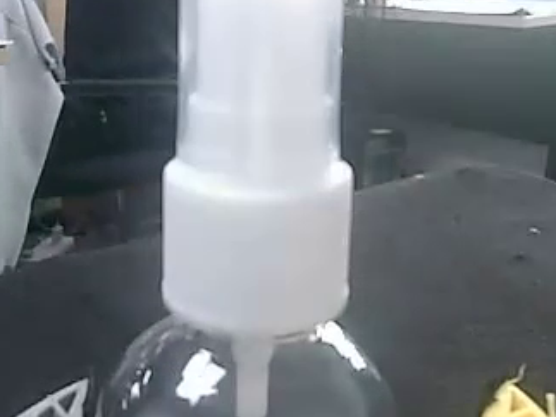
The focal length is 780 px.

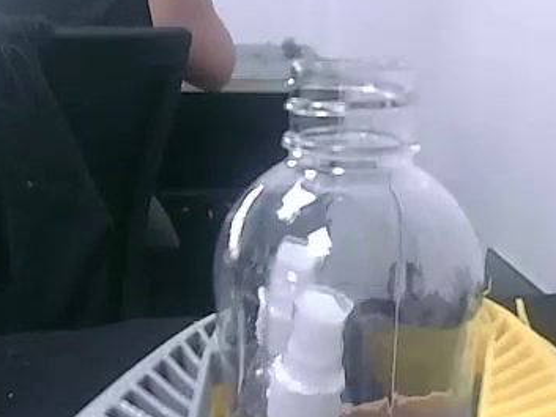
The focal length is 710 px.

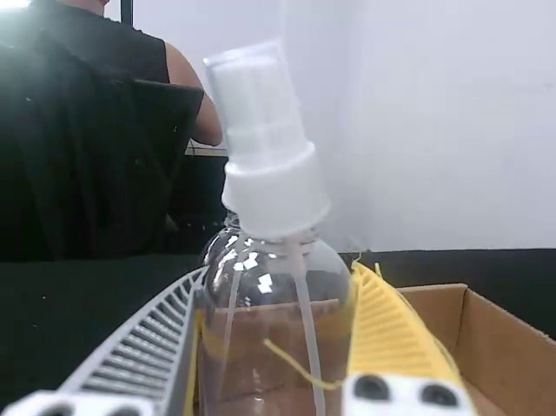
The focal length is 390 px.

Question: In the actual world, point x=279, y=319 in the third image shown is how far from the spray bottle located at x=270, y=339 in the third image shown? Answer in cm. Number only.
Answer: 0.6

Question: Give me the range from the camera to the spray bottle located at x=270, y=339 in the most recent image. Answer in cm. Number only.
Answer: 10.3

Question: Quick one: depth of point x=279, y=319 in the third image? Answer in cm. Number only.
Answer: 10.2

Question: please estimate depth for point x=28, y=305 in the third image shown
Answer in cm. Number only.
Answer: 28.6

